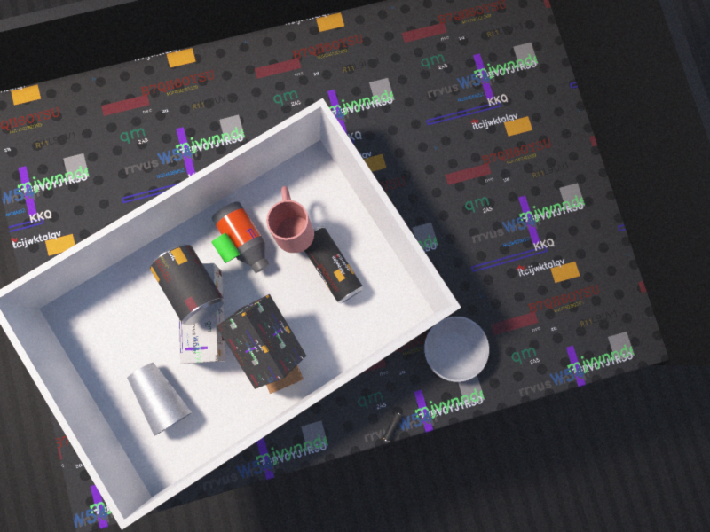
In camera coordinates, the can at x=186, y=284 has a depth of 103.8 centimeters.
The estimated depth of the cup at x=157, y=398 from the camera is 111.8 centimeters.
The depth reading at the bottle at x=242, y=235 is 117.1 centimeters.
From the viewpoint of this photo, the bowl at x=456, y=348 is 122.0 centimeters away.
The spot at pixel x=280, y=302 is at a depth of 121.6 centimeters.
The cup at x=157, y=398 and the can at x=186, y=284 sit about 21.7 centimeters from each other.
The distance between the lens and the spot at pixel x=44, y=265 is 103.8 centimeters.
